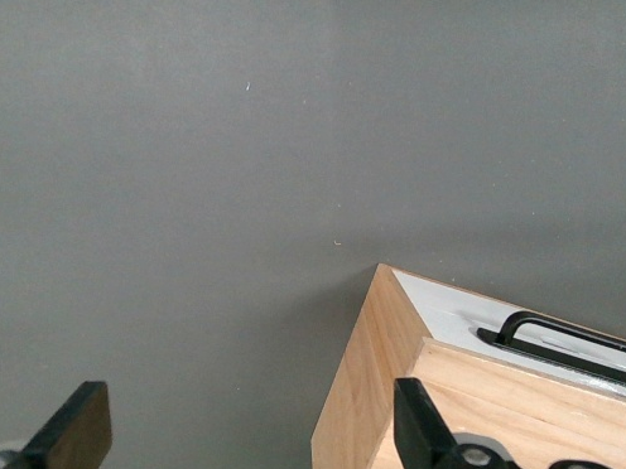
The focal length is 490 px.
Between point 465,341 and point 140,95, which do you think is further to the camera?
point 140,95

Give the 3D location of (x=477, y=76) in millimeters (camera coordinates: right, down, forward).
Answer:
(178, -173, 538)

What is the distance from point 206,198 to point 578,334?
0.40 m

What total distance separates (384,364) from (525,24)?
0.39m

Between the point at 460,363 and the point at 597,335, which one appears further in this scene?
the point at 597,335

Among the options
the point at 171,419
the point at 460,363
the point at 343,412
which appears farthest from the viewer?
the point at 171,419

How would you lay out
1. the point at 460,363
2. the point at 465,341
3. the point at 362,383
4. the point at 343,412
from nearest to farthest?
the point at 460,363
the point at 465,341
the point at 362,383
the point at 343,412

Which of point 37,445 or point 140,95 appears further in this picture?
point 140,95

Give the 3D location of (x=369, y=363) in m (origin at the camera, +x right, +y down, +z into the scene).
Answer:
(0.056, 0.129, 0.496)

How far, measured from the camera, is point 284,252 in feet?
1.90

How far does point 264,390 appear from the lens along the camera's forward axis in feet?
2.04

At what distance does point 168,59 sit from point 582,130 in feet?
1.52

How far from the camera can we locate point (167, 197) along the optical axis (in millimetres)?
557

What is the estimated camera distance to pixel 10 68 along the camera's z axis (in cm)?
51.5

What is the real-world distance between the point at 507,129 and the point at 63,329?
0.58m

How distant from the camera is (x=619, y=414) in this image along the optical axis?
403 millimetres

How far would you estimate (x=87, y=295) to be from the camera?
0.58m

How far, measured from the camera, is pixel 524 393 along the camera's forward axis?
1.297 feet

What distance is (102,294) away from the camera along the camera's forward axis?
1.911 feet

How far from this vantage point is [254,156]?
0.55 m

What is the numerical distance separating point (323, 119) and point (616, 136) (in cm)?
32.7

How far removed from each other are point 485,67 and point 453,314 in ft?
0.89

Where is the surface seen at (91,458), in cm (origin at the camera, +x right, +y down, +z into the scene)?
(-6.3, 6.3, 13.5)
